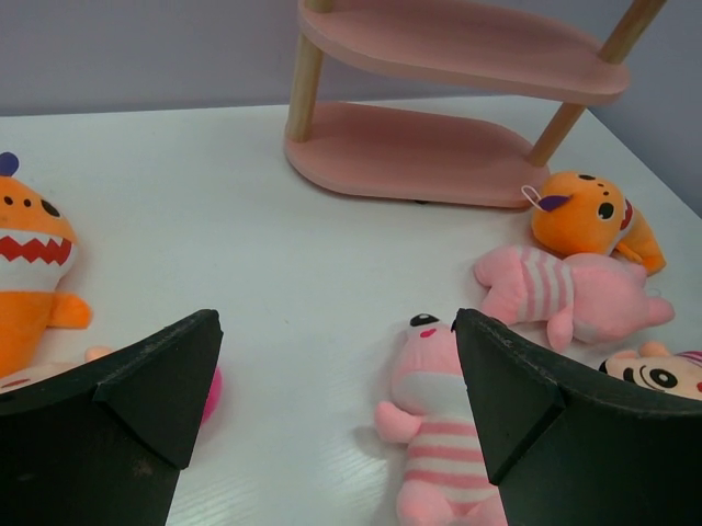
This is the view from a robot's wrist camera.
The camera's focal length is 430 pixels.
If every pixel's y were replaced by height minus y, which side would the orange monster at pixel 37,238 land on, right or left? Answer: left
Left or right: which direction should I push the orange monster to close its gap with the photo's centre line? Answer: right
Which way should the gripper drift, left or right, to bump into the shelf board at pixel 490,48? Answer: right
